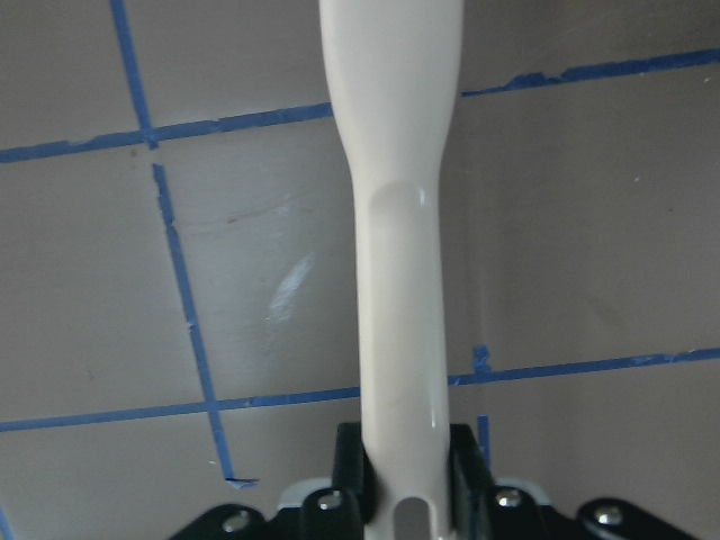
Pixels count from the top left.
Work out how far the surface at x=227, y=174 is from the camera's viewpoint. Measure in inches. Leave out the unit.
16.0

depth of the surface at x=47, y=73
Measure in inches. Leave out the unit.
15.2

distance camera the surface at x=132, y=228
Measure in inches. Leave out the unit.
16.6

